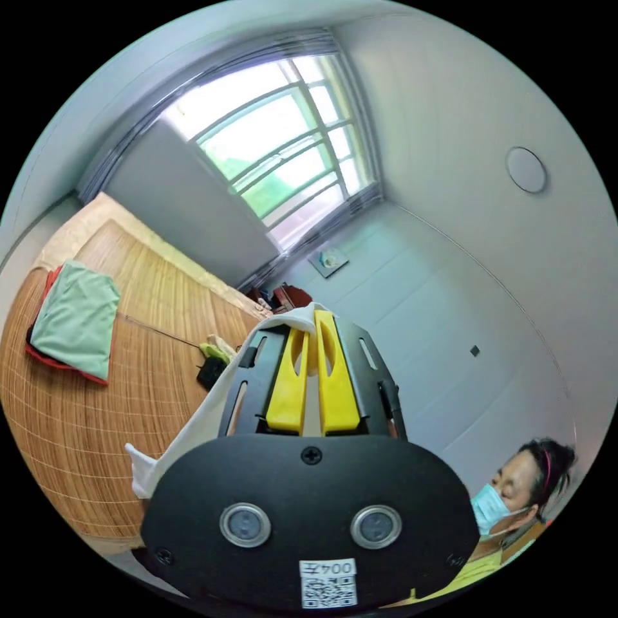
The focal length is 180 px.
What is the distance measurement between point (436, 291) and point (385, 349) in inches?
40.91

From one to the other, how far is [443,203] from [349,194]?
151.4 cm

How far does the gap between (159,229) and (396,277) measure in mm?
3078

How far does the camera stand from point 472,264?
6.285 feet

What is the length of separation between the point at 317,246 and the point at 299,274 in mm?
568

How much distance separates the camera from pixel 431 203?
6.491 feet

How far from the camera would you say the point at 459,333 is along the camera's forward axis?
1.769 meters

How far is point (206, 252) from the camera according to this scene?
83.67 inches

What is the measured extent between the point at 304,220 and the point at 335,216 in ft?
1.695

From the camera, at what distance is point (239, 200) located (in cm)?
187.4

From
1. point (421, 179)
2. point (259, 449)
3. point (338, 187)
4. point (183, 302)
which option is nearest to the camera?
point (259, 449)

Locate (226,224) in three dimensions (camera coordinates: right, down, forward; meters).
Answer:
(-1.090, -1.160, 2.017)

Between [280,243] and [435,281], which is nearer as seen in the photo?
[435,281]

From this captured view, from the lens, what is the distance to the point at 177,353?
726 mm

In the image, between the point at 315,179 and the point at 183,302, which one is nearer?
the point at 183,302

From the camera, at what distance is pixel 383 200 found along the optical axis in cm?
278.4

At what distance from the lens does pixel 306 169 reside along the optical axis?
2043mm

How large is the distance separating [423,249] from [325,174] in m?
1.814

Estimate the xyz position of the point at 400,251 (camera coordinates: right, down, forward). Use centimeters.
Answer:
(130.0, -94.2, 239.0)

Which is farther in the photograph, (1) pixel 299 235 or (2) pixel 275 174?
(1) pixel 299 235

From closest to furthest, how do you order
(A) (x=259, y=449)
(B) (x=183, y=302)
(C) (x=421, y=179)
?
1. (A) (x=259, y=449)
2. (B) (x=183, y=302)
3. (C) (x=421, y=179)

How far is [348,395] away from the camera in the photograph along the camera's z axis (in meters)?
0.071

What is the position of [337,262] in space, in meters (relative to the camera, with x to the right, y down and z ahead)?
(0.391, -0.804, 2.694)
